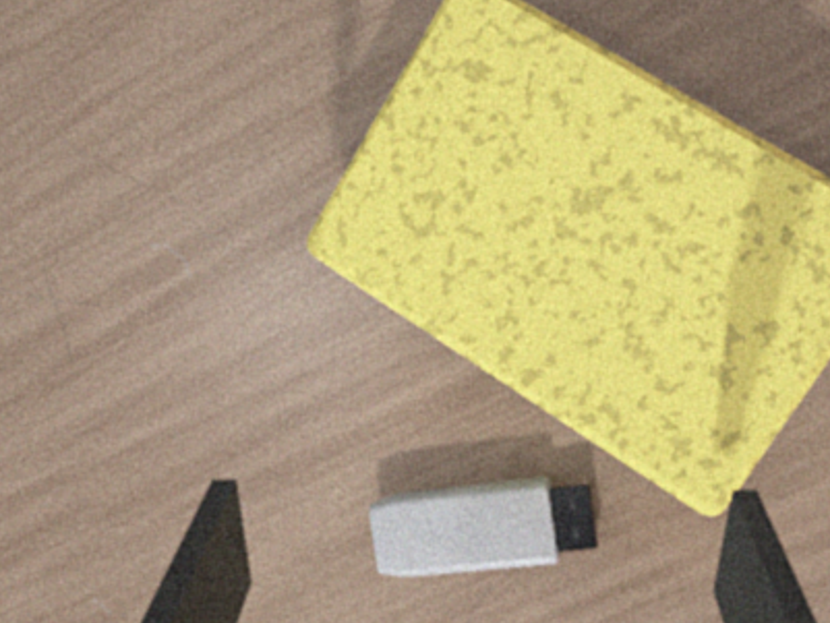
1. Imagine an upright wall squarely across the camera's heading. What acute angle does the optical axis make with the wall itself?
17°
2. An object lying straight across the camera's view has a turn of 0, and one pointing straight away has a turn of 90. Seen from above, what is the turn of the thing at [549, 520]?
9°
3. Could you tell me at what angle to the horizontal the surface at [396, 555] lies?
4°
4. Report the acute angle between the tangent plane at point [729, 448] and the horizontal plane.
0°
